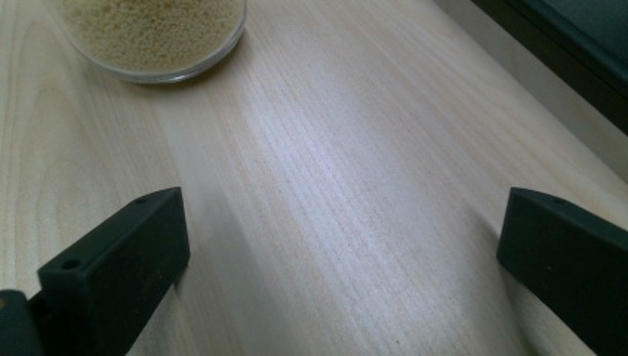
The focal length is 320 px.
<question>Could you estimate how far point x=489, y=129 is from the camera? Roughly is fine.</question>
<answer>Approximately 152 mm</answer>
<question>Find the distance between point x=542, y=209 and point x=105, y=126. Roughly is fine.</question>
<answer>Approximately 183 mm</answer>
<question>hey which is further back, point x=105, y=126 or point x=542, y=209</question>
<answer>Point x=105, y=126</answer>
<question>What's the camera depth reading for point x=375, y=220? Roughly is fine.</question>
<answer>Approximately 134 mm</answer>
